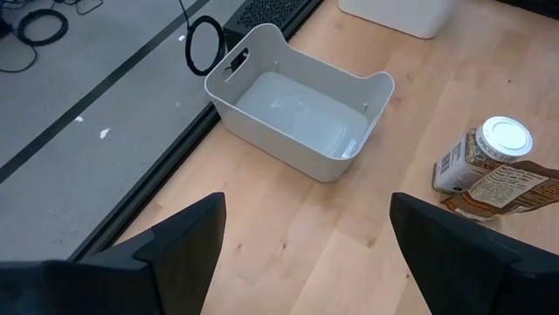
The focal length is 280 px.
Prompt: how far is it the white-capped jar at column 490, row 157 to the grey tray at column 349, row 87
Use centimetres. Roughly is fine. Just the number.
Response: 18

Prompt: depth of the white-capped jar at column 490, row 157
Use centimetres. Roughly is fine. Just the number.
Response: 27

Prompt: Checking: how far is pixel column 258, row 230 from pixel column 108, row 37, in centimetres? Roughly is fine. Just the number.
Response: 187

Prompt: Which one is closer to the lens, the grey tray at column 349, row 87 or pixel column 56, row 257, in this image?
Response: grey tray at column 349, row 87

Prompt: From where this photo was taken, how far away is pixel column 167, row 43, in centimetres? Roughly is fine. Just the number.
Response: 164

